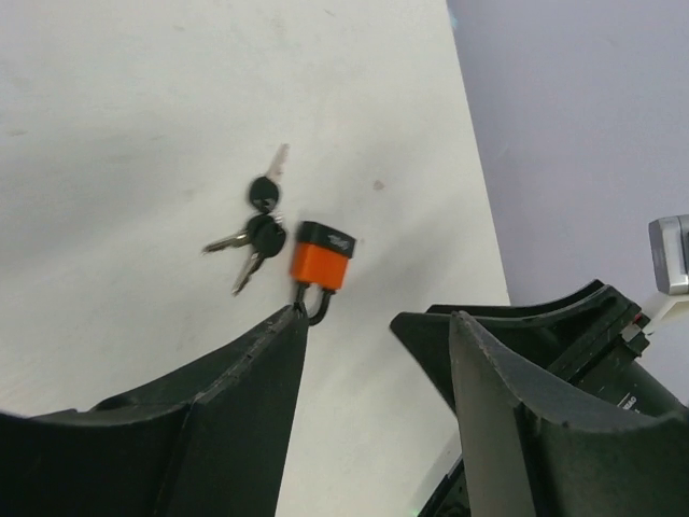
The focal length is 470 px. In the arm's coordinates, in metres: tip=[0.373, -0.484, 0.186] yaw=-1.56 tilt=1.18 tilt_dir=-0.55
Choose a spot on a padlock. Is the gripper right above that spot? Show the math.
Padlock: at (323, 259)
Going straight down, the gripper lands at: (145, 298)
Offset right in the image ≈ 0.108 m
Offset up in the image ≈ 0.024 m
Image right, in the arm's axes = (cos(yaw), sin(yaw)) = (cos(-1.56), sin(-1.56)) = (0.011, -1.000)
Image up, in the arm's axes = (-sin(yaw), cos(yaw)) = (1.000, 0.011)
Move = offset right × image right + offset up × image up = 0.108 × (0.011, -1.000) + 0.024 × (1.000, 0.011) = (0.025, -0.108) m
New position = tip + move = (0.373, -0.484) + (0.025, -0.108) = (0.398, -0.592) m
Distance to move = √(0.025² + (-0.108)²) = 0.111 m
Lined up (within 0.02 m)? 0.111 ≥ 0.02, so no
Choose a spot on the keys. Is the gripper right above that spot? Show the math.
Keys: at (258, 221)
Going straight down, the gripper lands at: (145, 298)
Offset right in the image ≈ 0.066 m
Offset up in the image ≈ 0.046 m
Image right, in the arm's axes = (cos(yaw), sin(yaw)) = (cos(-1.56), sin(-1.56)) = (0.011, -1.000)
Image up, in the arm's axes = (-sin(yaw), cos(yaw)) = (1.000, 0.011)
Move = offset right × image right + offset up × image up = 0.066 × (0.011, -1.000) + 0.046 × (1.000, 0.011) = (0.047, -0.065) m
New position = tip + move = (0.373, -0.484) + (0.047, -0.065) = (0.420, -0.549) m
Distance to move = √(0.047² + (-0.065)²) = 0.080 m
Lined up (within 0.02 m)? 0.080 ≥ 0.02, so no
